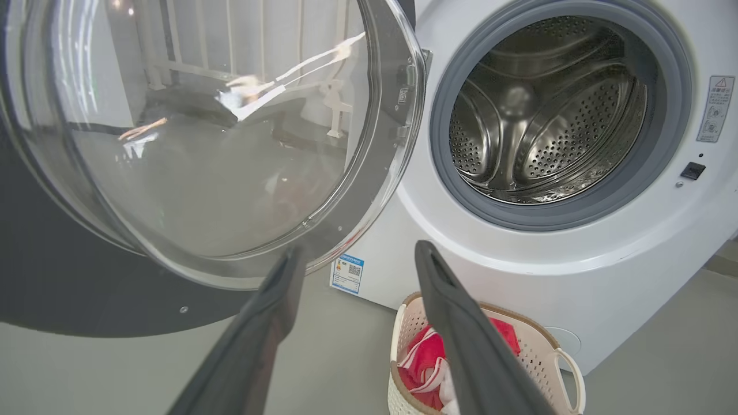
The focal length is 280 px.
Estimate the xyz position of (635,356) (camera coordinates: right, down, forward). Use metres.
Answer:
(0.581, 0.341, 0.584)

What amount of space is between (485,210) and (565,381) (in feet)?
1.243

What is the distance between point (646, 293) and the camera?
0.413m

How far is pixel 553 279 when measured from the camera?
0.449 metres

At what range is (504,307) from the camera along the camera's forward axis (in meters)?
0.505

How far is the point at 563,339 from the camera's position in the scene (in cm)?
50.0

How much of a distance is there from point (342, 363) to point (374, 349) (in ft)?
0.218

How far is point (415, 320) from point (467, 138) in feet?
1.459

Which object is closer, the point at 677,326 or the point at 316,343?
the point at 316,343

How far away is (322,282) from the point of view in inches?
25.25

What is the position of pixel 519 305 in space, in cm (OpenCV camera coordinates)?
(26.6, 18.5, 49.3)

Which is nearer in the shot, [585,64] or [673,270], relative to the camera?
[673,270]

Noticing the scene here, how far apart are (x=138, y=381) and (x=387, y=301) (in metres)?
0.439

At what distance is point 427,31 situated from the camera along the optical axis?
0.350 metres

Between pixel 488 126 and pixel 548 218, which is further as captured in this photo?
pixel 488 126

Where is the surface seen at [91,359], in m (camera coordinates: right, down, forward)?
(-0.447, 0.256, 0.424)

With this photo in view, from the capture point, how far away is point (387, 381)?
1.575ft

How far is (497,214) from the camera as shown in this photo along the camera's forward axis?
0.447m

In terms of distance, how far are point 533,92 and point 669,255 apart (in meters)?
0.390

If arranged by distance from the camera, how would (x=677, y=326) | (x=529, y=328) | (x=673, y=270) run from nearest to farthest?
(x=673, y=270) → (x=529, y=328) → (x=677, y=326)

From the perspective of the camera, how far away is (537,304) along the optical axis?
48.0cm

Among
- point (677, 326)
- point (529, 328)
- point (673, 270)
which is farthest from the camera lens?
point (677, 326)

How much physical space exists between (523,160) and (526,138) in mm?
51
